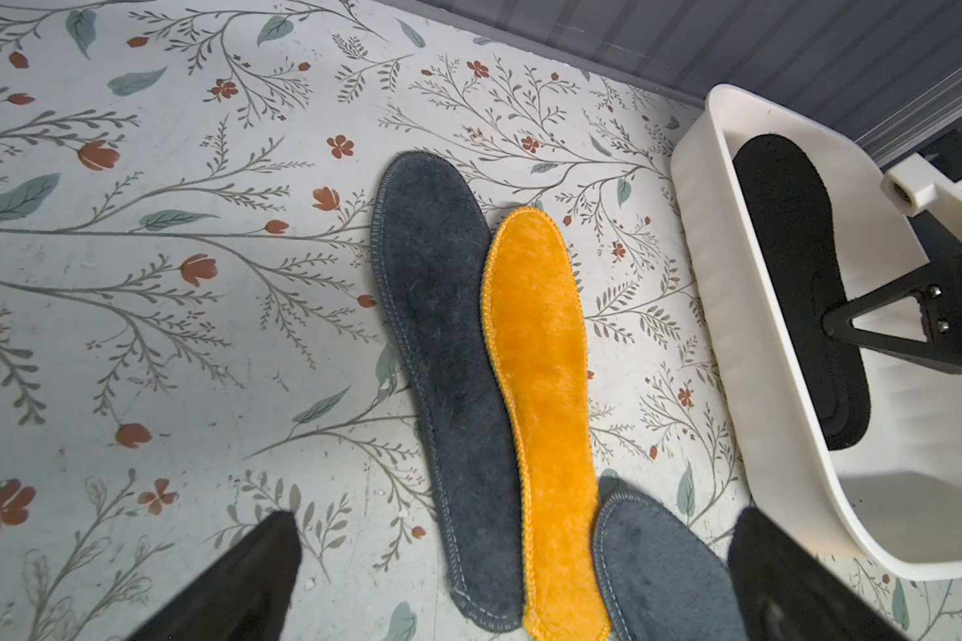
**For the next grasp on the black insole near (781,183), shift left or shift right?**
right

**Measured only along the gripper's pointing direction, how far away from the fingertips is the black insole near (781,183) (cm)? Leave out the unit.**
34.9

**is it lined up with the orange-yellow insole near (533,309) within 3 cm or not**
No

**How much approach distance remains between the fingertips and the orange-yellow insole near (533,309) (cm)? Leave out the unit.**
18.0

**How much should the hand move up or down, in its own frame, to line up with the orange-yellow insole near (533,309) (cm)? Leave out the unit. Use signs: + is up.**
-5.2

